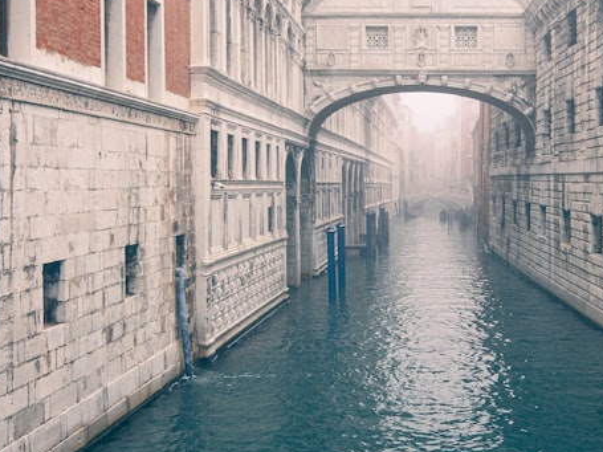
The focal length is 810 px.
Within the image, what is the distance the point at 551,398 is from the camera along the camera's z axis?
13303mm

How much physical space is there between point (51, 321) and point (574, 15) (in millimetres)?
17460

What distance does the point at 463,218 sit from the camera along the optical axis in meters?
63.0

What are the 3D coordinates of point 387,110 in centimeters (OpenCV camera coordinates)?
(708, -942, 6527)

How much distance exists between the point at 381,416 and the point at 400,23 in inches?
707

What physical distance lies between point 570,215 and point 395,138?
5477 centimetres

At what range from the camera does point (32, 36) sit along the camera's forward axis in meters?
10.2

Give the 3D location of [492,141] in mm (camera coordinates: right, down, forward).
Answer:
(9778, -4351, 40286)

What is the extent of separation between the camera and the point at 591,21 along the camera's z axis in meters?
20.3

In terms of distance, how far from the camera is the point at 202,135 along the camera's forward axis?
1630 cm

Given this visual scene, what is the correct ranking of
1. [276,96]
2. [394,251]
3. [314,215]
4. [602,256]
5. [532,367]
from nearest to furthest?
1. [532,367]
2. [602,256]
3. [276,96]
4. [314,215]
5. [394,251]

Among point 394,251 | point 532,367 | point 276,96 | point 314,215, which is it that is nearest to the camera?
point 532,367

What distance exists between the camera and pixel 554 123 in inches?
968

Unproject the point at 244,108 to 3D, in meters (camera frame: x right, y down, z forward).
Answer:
(-1.31, -2.85, 19.80)

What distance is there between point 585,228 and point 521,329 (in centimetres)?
364

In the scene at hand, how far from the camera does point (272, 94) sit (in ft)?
76.7

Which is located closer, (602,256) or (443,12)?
(602,256)

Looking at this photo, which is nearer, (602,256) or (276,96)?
(602,256)

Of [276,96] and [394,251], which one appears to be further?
[394,251]

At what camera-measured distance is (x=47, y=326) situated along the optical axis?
1076 centimetres

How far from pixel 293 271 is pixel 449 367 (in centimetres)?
1225

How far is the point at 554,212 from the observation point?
2451 centimetres

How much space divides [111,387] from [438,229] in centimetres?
4759
